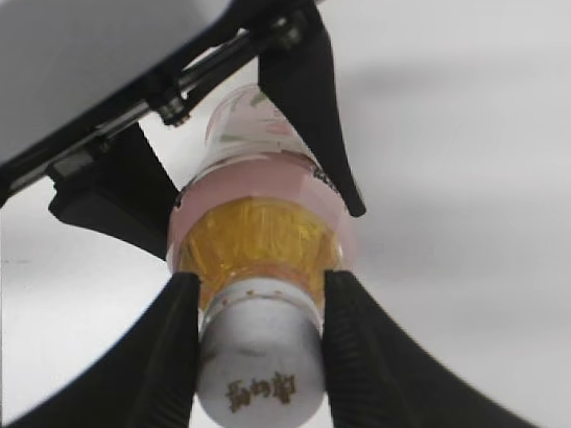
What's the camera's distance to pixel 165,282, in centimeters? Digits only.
32.1

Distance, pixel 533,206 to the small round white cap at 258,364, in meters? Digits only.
0.275

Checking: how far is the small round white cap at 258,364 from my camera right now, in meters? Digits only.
0.102

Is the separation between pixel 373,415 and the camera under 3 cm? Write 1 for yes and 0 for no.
0

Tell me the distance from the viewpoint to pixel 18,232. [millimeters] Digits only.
324

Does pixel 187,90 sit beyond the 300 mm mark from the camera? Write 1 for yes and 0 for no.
0

